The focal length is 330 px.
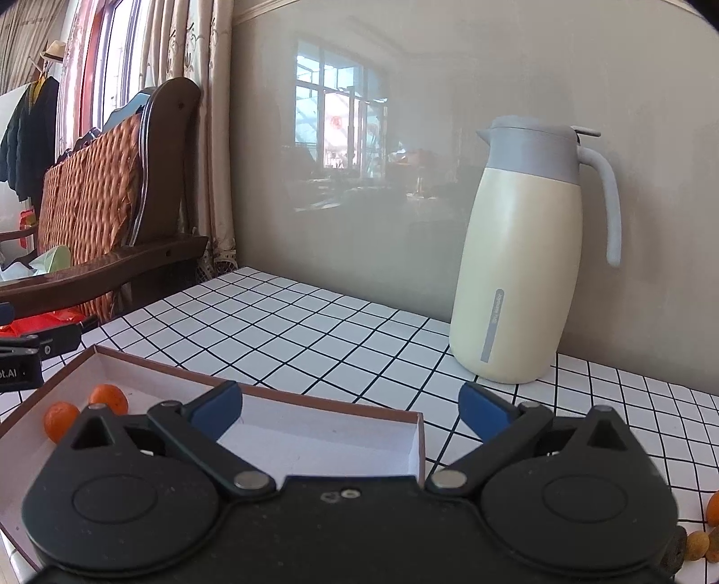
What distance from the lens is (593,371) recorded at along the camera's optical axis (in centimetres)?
33.9

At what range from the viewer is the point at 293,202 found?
58.0cm

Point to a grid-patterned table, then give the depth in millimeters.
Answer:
(314, 324), 445 millimeters

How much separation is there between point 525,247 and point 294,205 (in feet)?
1.389

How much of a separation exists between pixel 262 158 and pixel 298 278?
9.69 inches

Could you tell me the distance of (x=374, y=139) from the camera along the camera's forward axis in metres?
0.462

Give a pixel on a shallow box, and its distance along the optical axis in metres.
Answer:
[314, 437], 0.255 metres

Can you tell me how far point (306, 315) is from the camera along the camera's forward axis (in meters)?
0.467

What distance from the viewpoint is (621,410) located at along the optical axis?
0.269 m

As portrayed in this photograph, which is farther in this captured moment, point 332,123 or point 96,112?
point 96,112

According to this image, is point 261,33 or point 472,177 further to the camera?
point 261,33

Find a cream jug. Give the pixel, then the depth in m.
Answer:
(517,269), 0.285 m

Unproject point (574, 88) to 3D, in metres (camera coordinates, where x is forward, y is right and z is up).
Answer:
(0.285, 0.281, 0.273)

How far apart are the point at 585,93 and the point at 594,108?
0.022 metres

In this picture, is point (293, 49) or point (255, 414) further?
point (293, 49)

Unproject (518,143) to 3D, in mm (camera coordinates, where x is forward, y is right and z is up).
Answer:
(255, 154, 148)

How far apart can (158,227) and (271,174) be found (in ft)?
0.806

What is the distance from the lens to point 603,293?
35.2 centimetres

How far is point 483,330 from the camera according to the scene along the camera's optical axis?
320 millimetres

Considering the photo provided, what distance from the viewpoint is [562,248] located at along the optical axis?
269 millimetres
